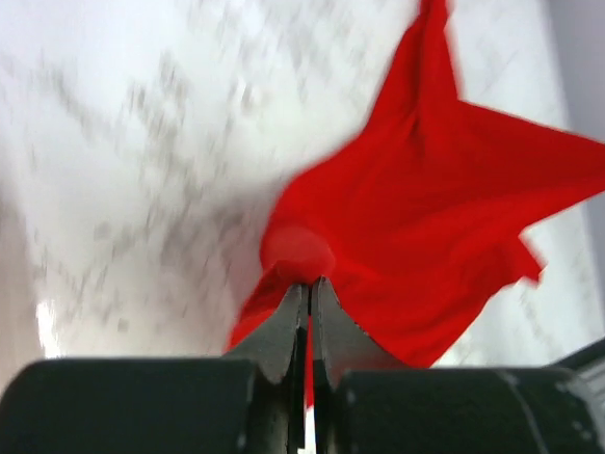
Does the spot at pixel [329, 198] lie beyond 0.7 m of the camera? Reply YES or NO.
NO
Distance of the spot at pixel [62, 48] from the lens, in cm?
39.2
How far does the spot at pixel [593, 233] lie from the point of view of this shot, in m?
0.726
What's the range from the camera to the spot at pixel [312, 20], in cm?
51.1
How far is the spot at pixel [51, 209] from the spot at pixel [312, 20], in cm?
36.7
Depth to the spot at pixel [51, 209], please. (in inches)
14.7
